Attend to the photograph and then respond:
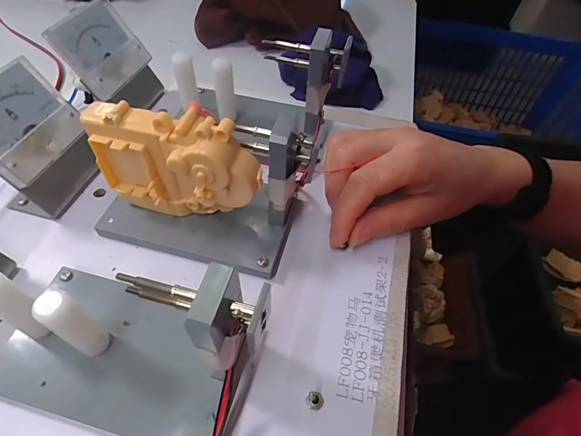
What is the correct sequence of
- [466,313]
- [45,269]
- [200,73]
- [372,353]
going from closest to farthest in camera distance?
1. [372,353]
2. [45,269]
3. [200,73]
4. [466,313]

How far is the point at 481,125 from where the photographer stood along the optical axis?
5.268 ft

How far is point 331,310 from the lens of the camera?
21.7cm

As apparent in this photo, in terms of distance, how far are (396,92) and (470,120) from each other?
130.3 cm

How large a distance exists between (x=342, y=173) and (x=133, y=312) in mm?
149

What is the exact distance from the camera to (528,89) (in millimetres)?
1528

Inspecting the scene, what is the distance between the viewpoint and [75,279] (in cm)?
21.2

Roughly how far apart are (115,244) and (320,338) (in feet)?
0.478

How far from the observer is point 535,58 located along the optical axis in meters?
1.508

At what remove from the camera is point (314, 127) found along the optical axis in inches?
11.43

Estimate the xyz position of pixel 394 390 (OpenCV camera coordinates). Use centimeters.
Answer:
(5.5, 9.1, 19.1)

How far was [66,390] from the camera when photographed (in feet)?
0.582

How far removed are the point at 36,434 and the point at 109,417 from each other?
3.7cm

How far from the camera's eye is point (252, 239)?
23.6 cm

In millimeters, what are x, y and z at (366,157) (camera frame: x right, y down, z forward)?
(48, -38, 229)

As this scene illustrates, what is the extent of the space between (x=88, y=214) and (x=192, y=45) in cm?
36.0

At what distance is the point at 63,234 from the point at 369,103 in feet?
1.180

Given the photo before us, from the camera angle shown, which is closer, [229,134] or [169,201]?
[229,134]

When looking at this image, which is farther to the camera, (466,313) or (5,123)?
(466,313)

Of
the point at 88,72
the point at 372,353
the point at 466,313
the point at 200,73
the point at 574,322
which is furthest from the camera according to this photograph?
the point at 466,313

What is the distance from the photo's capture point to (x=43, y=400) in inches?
6.87

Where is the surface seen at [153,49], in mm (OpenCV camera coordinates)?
(-202, -249, 533)

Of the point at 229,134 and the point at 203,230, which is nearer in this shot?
the point at 229,134
